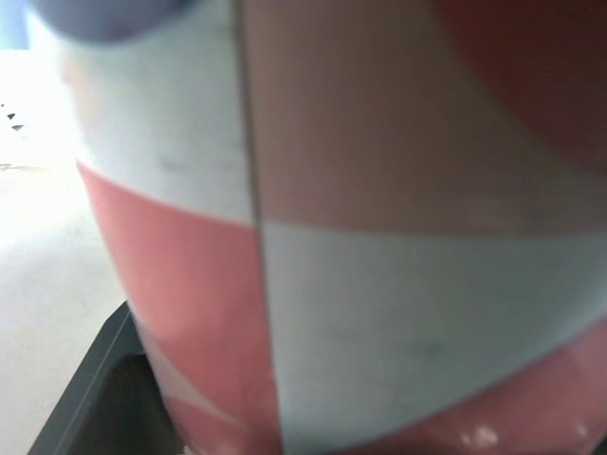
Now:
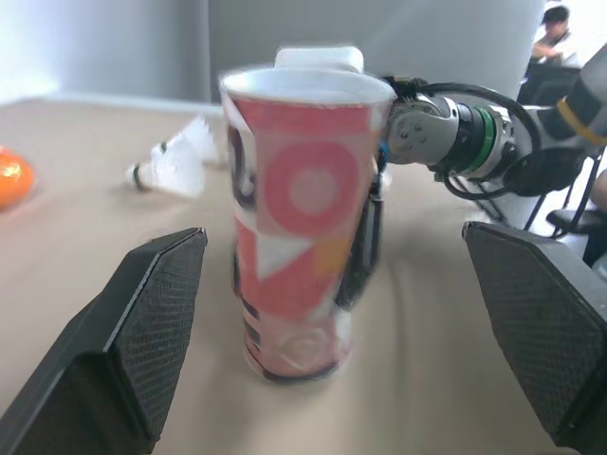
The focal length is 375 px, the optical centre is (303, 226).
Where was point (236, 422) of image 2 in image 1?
out of view
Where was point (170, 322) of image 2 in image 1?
on the gripper
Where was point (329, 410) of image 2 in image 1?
out of view
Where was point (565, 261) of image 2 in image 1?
moved
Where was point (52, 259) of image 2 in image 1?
out of view
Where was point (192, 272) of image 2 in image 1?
on the gripper
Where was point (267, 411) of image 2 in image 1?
out of view
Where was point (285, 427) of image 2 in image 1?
out of view
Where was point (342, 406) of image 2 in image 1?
out of view
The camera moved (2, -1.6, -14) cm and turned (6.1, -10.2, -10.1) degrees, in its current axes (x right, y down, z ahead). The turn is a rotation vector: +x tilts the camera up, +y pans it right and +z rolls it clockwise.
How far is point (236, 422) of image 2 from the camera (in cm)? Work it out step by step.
Same point in image 1: out of view, so can't triangulate
Estimated depth ≈ 17.6 cm
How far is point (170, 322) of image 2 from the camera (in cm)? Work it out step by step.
Same point in image 1: it moves with the camera, so can't triangulate
Estimated depth ≈ 7.4 cm
